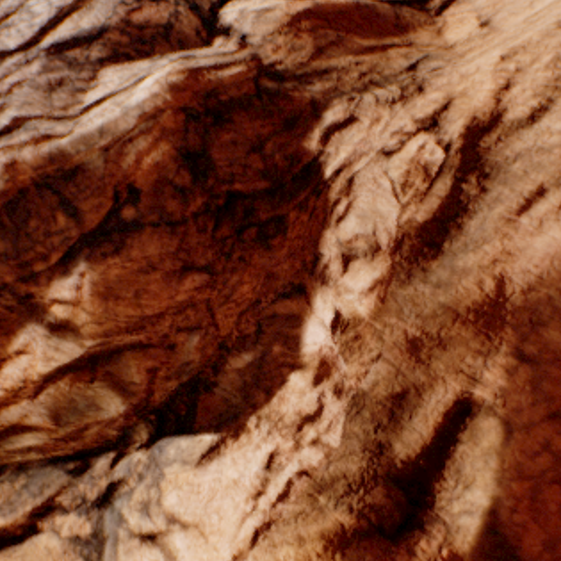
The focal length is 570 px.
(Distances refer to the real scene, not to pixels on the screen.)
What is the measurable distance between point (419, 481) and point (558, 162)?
12.1 feet

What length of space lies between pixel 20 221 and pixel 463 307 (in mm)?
7113

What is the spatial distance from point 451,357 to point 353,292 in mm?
1481

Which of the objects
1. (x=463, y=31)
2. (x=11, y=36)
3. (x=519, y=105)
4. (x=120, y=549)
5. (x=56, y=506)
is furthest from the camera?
(x=11, y=36)

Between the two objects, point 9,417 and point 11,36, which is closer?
point 9,417

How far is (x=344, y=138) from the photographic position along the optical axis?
26.4ft

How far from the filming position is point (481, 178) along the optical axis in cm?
653

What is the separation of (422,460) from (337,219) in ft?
10.5

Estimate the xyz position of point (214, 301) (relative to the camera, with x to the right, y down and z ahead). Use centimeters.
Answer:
(-87, 36, 805)

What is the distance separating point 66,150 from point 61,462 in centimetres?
460

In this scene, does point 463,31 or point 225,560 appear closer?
point 225,560

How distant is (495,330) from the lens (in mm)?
5785

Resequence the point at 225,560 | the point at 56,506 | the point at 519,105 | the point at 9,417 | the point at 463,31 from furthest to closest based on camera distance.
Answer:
the point at 463,31
the point at 9,417
the point at 56,506
the point at 519,105
the point at 225,560

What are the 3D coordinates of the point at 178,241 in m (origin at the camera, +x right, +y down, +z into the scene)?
(-1.41, -0.48, 8.60)

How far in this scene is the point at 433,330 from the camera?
20.3 feet

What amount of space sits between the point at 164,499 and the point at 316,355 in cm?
254

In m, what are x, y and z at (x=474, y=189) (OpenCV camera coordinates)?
(2.21, -0.98, 6.53)

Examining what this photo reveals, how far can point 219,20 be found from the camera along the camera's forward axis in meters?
11.1

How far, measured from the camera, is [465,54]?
9.17m

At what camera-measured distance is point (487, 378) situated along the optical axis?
568 centimetres

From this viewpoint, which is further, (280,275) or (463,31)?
(463,31)

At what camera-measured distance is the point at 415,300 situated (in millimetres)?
6377

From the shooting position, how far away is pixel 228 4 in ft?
37.8
